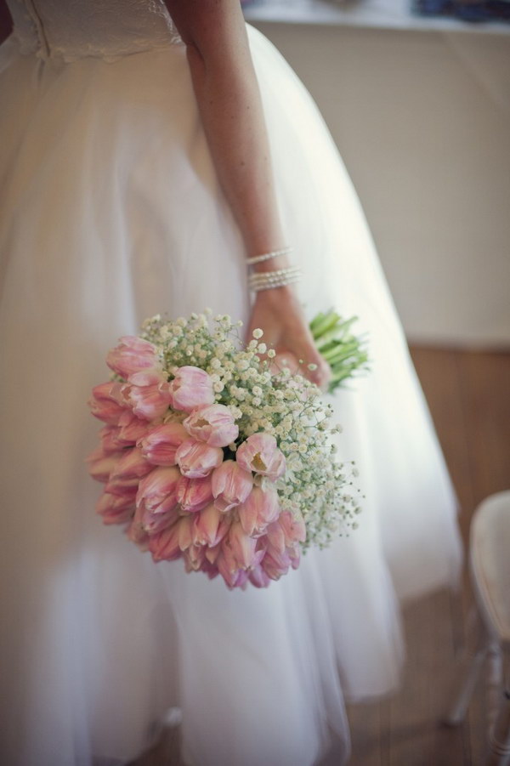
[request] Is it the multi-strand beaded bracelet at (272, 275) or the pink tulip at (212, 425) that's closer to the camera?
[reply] pink tulip
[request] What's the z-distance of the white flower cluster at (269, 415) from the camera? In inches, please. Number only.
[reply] 36.9
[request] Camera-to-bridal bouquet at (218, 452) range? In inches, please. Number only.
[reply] 35.9
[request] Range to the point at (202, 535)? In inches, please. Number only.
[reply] 35.8
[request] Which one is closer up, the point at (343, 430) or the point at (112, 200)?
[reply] point at (112, 200)
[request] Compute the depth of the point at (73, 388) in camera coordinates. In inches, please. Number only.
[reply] 43.5
